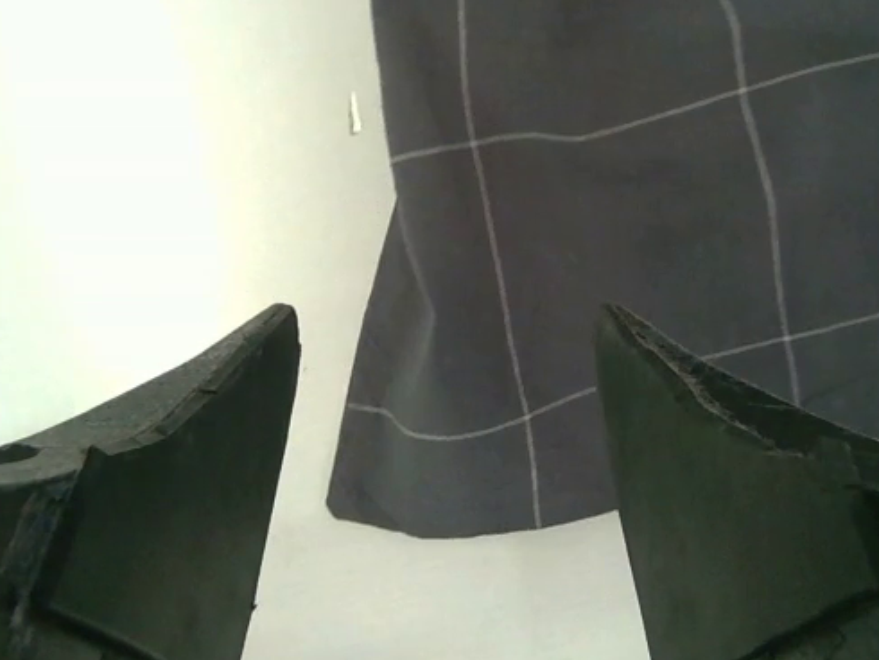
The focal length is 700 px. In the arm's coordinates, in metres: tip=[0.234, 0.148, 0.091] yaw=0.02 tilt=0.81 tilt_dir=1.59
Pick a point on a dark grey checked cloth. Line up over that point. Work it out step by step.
Dark grey checked cloth: pixel (700, 51)
Spot straight below the gripper: (443, 269)
Offset right in the picture ≈ 0.084 m
Offset up in the picture ≈ 0.071 m
Picture right, in the arm's axes = (cos(yaw), sin(yaw)) = (cos(0.02), sin(0.02)) = (1.000, 0.020)
Picture up, in the arm's axes = (-sin(yaw), cos(yaw)) = (-0.020, 1.000)
Move = offset right × picture right + offset up × picture up = 0.084 × (1.000, 0.020) + 0.071 × (-0.020, 1.000) = (0.083, 0.073) m
New position = tip + move = (0.234, 0.148) + (0.083, 0.073) = (0.317, 0.221) m
Length of the move = √(0.083² + 0.073²) = 0.111 m
Already lined up (within 0.02 m)? 0.111 ≥ 0.02, so no
